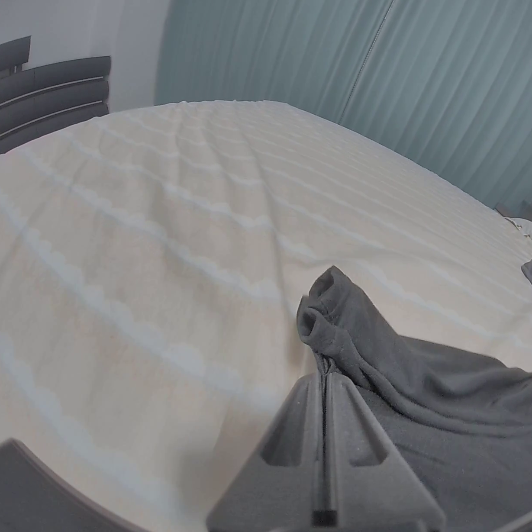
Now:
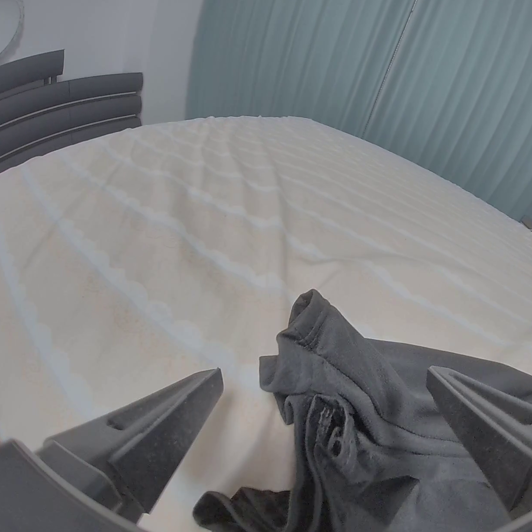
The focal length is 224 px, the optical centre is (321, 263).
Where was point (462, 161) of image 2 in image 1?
[438, 149]
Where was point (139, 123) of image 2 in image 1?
[106, 110]
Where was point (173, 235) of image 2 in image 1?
[153, 241]
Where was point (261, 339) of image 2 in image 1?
[265, 356]
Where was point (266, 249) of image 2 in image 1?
[257, 253]
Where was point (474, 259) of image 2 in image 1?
[457, 250]
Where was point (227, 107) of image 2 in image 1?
[199, 91]
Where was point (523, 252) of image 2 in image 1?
[500, 241]
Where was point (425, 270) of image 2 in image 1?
[415, 266]
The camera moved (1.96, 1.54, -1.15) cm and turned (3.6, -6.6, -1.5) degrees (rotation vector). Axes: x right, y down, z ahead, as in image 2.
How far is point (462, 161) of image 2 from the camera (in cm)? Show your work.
In image 1: (438, 149)
Lens distortion: too large to triangulate
Depth by eye: about 126.6 cm
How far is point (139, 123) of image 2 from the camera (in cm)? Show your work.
In image 1: (106, 110)
Lens distortion: too large to triangulate
Depth by eye: about 130.4 cm
